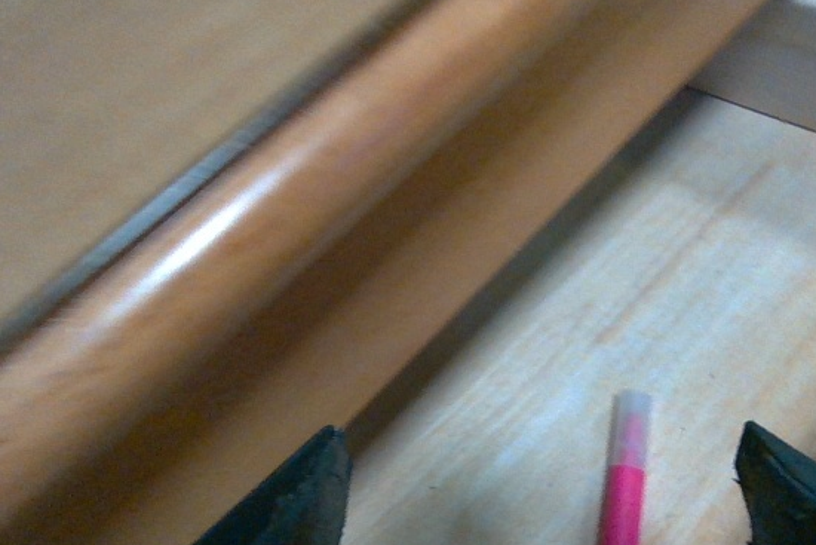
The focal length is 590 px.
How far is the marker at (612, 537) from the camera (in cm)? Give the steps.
Real size: about 1.6 cm
Edges: (598, 536), (639, 540)
Apparent size = sqrt((639 - 598)^2 + (540 - 536)^2) = 41 px
Depth = focal length * real size / apparent size = 590 * 1.6 / 41 = 23.0 cm
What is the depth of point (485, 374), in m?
0.301
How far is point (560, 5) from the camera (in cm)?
12.1
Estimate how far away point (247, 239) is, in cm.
10.3
